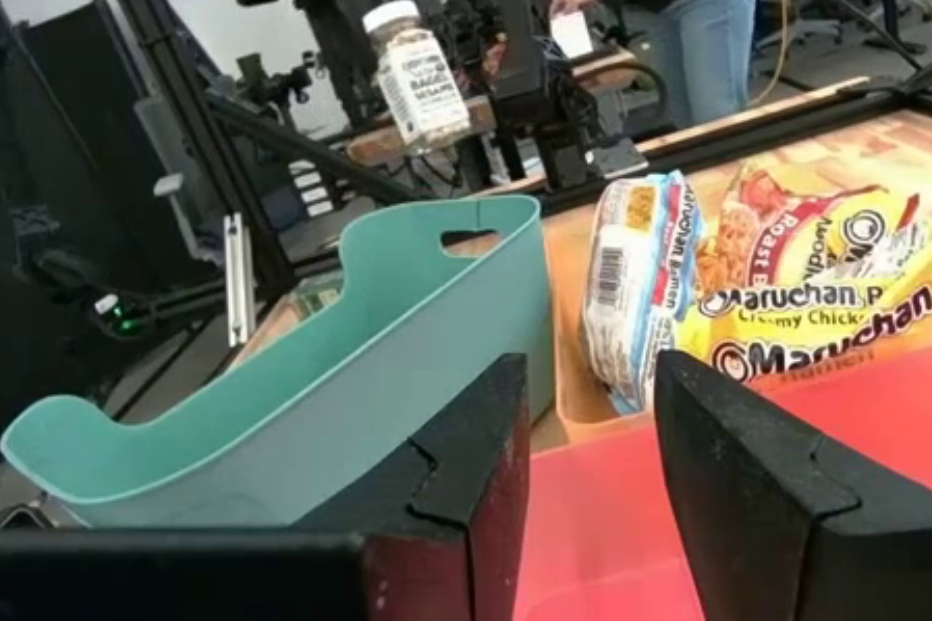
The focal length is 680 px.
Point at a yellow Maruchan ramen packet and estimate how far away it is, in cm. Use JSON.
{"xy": [887, 306], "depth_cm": 26.2}
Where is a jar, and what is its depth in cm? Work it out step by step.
Location: (416, 82)
Opposite edges: (385, 6), (443, 145)
Size in the image = sqrt((443 - 385)^2 + (145 - 6)^2) = 151 px
Real size ≈ 11.1 cm
Depth = focal length * real size / size in the image = 680 * 11.1 / 151 = 50.0 cm
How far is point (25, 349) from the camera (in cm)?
277.5
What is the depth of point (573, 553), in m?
0.288
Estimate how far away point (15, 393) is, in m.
2.667
